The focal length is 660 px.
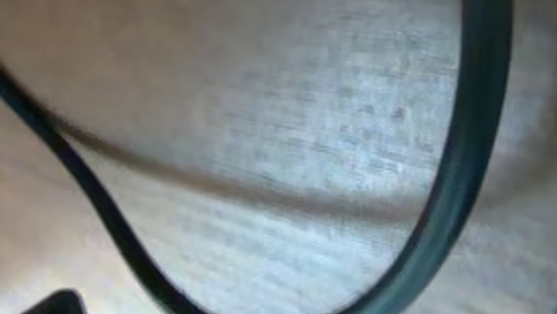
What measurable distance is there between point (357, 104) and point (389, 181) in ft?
0.049

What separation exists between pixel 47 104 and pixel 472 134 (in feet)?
0.510

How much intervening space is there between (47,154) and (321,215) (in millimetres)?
130

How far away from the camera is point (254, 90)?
0.412ft

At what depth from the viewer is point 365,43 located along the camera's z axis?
99mm

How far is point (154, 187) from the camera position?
0.182 metres

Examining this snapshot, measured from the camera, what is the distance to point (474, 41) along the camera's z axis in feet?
0.247

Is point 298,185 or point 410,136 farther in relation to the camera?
point 298,185

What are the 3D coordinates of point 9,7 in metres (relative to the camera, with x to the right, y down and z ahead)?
(-0.075, -0.042, 0.185)

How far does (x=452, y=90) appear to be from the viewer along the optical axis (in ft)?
0.300

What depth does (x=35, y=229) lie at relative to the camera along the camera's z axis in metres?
0.291

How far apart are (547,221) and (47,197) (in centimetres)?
20.4

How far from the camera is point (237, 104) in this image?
13.2cm

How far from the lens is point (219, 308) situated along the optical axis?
0.642 feet

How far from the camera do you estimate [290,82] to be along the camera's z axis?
11.7cm

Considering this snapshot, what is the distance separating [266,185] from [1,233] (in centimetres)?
24.2

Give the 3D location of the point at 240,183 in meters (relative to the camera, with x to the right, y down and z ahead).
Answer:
(-0.008, 0.006, 0.148)

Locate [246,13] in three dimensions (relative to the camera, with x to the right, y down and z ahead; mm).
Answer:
(-6, -26, 115)

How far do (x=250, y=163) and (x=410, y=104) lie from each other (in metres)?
0.050
